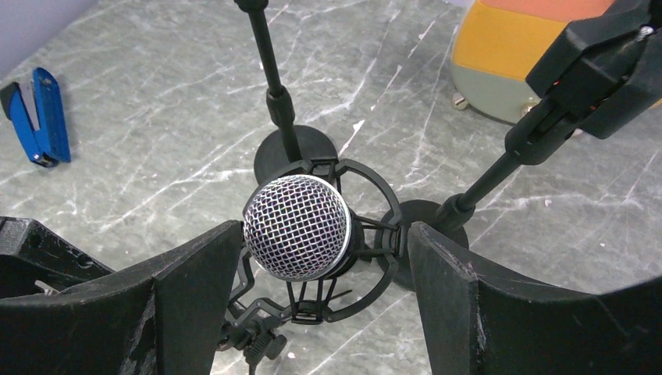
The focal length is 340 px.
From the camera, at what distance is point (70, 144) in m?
0.47

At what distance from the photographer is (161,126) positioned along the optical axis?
474 mm

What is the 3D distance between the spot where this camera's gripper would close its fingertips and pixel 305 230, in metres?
0.009

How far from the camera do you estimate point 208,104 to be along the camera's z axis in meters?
0.49

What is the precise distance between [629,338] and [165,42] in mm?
630

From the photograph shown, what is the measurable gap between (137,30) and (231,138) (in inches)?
10.61

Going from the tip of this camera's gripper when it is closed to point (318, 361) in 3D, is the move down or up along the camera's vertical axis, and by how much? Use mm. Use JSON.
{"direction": "down", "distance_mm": 169}

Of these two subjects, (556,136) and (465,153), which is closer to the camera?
(556,136)

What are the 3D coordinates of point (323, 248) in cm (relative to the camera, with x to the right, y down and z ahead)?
(-0.6, 2.8, 15.3)

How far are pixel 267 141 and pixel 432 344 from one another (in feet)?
1.23

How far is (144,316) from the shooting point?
7.6cm

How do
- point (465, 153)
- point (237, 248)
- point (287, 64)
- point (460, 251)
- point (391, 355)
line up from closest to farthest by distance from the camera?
1. point (460, 251)
2. point (237, 248)
3. point (391, 355)
4. point (465, 153)
5. point (287, 64)

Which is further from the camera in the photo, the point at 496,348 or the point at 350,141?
the point at 350,141

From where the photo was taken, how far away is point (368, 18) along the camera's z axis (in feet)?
1.80

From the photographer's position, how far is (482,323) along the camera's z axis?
0.242ft

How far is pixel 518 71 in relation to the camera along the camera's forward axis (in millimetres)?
370

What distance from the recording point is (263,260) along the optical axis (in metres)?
0.15

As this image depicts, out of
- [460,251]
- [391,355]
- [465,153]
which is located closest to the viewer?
[460,251]

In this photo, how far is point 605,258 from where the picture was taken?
0.40 metres

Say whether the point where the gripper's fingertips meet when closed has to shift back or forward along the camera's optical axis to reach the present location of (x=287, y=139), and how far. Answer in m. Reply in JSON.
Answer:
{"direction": "forward", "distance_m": 0.227}

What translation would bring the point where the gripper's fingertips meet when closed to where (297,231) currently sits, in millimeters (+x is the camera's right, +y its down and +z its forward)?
(-12, 2, 1)

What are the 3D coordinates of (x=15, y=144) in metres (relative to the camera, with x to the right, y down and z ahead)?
(-0.447, -0.057, 0.466)

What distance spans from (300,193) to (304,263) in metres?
0.03

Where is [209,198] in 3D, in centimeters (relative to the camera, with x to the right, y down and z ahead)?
(-16.3, 1.6, 43.3)

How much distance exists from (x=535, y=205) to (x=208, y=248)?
428 mm

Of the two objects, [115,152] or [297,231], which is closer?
[297,231]

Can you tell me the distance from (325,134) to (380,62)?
158 millimetres
